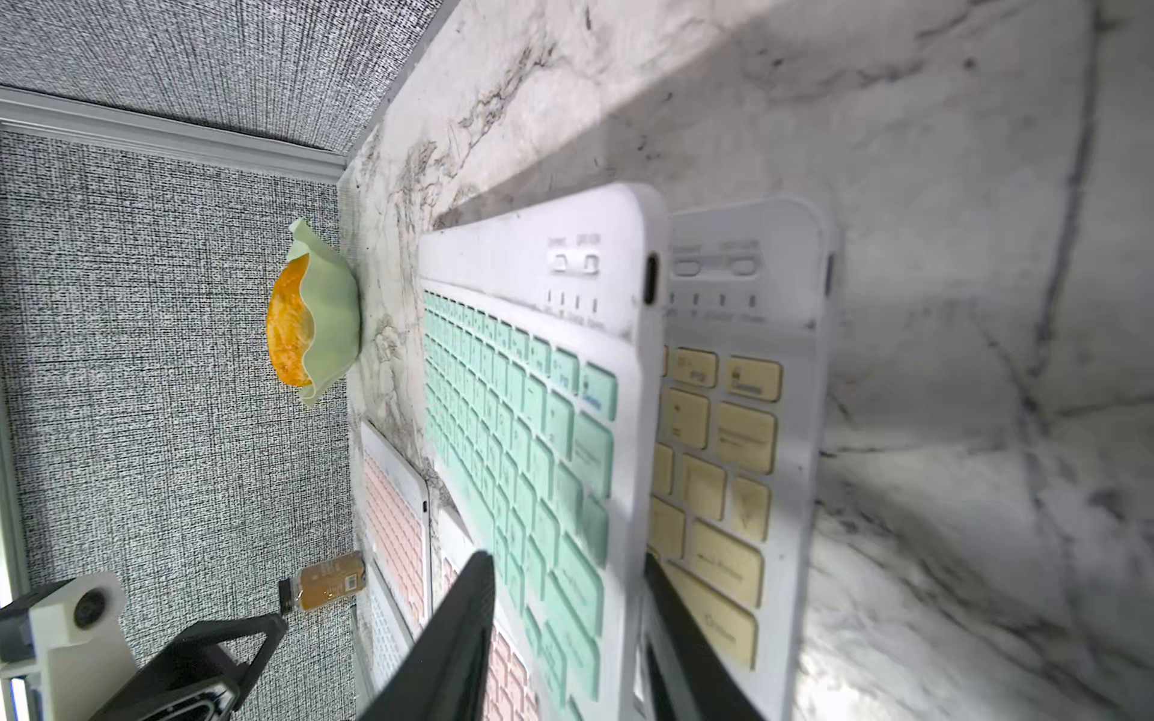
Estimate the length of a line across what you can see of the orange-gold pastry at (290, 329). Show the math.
True size ≈ 13.9 cm
Endpoints: (290, 262), (290, 384)
Size in pixels = 384 - 262 = 122 px
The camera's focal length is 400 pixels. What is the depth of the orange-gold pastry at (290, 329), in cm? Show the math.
Depth = focal length * true size / size in pixels = 400 * 13.9 / 122 = 45.6 cm
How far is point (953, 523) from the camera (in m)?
0.076
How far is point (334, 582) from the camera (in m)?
0.589
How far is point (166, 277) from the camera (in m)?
0.584
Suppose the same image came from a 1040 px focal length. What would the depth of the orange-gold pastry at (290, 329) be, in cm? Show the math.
Depth = focal length * true size / size in pixels = 1040 * 13.9 / 122 = 118.5 cm
